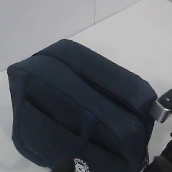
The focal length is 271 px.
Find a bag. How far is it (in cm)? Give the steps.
Position in the image: (80, 102)
Endpoints: (7, 68), (146, 158)
Apparent size = √((146 - 7)² + (158 - 68)²) = 166 px
True size ≈ 21.7 cm
Distance from the camera = focal length · true size / apparent size = 271 · 21.7 / 166 = 35.4 cm
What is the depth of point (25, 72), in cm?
33.5
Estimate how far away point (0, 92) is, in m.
0.581
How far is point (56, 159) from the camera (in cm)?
39.7
